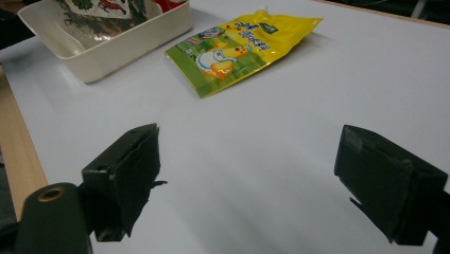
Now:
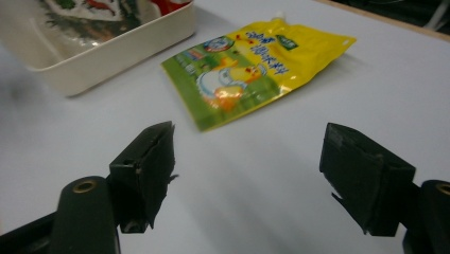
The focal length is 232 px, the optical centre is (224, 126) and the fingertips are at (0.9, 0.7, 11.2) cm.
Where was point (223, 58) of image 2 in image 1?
[216, 42]
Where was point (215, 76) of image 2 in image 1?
[211, 55]
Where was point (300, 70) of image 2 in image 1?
[279, 47]
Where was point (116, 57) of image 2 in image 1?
[126, 48]
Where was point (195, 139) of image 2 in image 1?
[195, 107]
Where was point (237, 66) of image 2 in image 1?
[227, 47]
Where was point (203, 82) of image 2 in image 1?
[201, 60]
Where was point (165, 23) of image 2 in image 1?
[166, 19]
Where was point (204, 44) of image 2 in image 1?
[200, 34]
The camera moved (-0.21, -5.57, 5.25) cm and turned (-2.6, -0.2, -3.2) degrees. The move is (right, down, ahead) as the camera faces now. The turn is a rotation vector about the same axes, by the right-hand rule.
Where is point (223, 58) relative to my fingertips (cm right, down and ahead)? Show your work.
Same point in image 1: (216, 42)
Lens distortion: small
Corrected for the turn = (216, 42) rotated by (2.6, 0.2, 3.2) degrees = (222, 30)
Disparity in y = 30 − 58 = -28 px
Pixels from centre = 30 − 126 = -96 px
Depth = (focal length × move down − pixels from centre × move ahead) ÷ disparity = (232 × (-5.57) − (-96) × 5.25) ÷ (-28) = (-1292.24 − (-504)) ÷ (-28) = -788.24 ÷ (-28) = 28.2 cm
Right of the camera = (x − centre x) × depth ÷ focal length = (223 − 224) × 28.2 ÷ 232 = -0.1 cm
Down from the camera = (y − centre y) × depth ÷ focal length = (58 − 126) × 28.2 ÷ 232 = -8.3 cm
Offset = (right, down, depth) − fingertips = (-0.1, -8.3, 28.2) − (0.9, 0.7, 11.2) = (-1.0, -9.0, 17.0) cm
Would the fingertips close on that exact spot? no
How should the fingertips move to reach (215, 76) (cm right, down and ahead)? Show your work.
Same point in image 1: (211, 55)
Lens distortion: small
Corrected for the turn = (211, 55) rotated by (2.6, 0.2, 3.2) degrees = (216, 43)
Disparity in y = 43 − 76 = -33 px
Pixels from centre = 43 − 126 = -83 px
Depth = (focal length × move down − pixels from centre × move ahead) ÷ disparity = (232 × (-5.57) − (-83) × 5.25) ÷ (-33) = (-1292.24 − (-435.75)) ÷ (-33) = -856.49 ÷ (-33) = 26.0 cm
Right of the camera = (x − centre x) × depth ÷ focal length = (215 − 224) × 26.0 ÷ 232 = -1.0 cm
Down from the camera = (y − centre y) × depth ÷ focal length = (76 − 126) × 26.0 ÷ 232 = -5.6 cm
Offset = (right, down, depth) − fingertips = (-1.0, -5.6, 26.0) − (0.9, 0.7, 11.2) = (-1.9, -6.3, 14.8) cm
Would the fingertips close on that exact spot? no
